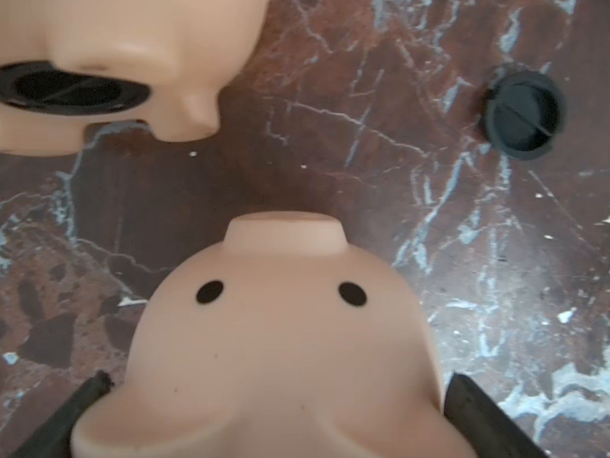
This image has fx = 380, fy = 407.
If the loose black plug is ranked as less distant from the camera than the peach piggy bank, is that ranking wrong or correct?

Wrong.

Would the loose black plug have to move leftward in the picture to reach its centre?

Yes.

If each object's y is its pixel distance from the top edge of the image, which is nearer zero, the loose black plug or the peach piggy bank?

The loose black plug.

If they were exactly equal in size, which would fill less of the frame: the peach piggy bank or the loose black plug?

The loose black plug.

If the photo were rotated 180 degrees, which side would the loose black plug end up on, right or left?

Left.

